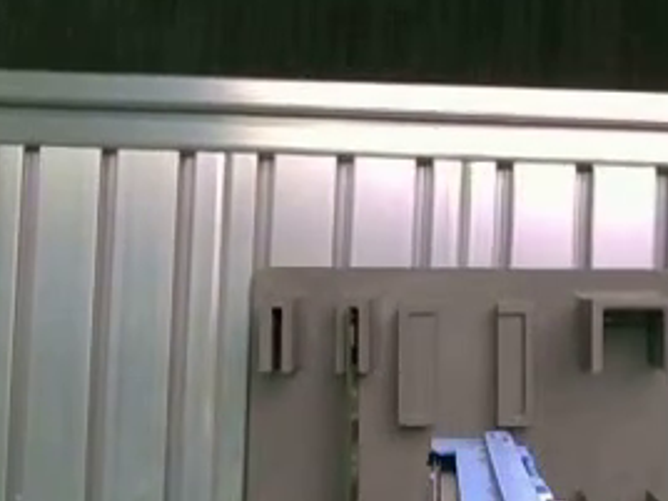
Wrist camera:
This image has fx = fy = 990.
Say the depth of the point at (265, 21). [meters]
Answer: Roughly 1.337m from the viewpoint.
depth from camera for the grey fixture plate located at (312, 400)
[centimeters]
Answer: Approximately 48.3cm.
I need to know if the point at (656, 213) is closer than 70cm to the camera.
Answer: yes
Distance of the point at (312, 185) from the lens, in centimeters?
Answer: 49.5cm from the camera.
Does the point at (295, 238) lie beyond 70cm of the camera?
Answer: no
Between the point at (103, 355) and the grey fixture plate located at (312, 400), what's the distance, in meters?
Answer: About 0.108m, straight-line.
